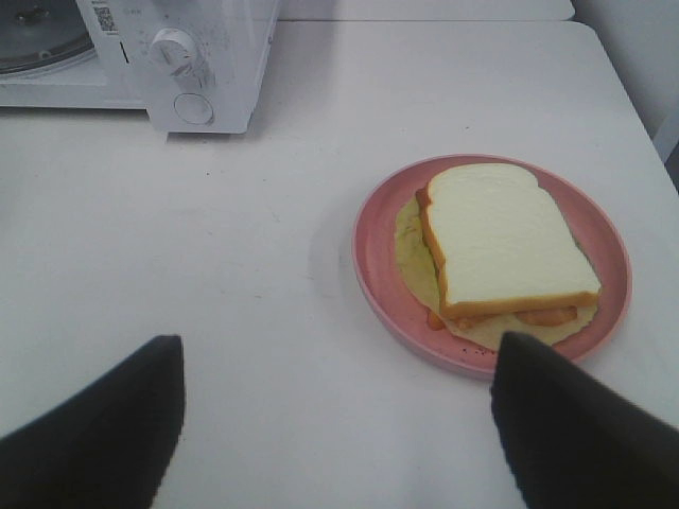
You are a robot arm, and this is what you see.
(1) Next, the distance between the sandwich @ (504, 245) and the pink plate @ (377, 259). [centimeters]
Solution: 10.0
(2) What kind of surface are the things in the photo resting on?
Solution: They are resting on a plain, white, flat surface.
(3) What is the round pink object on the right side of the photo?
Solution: A plate
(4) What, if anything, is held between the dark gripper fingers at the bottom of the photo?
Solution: The gripper is not holding anything.
